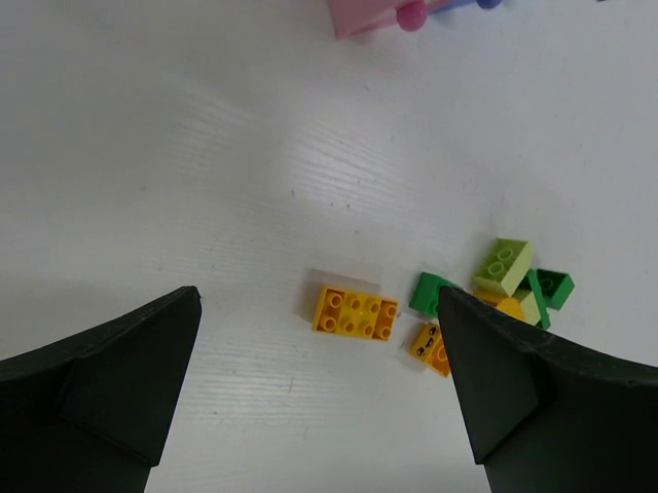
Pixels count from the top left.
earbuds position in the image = No earbuds in view.
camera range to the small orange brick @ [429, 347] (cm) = 31.6
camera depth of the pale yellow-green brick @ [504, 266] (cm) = 34.0
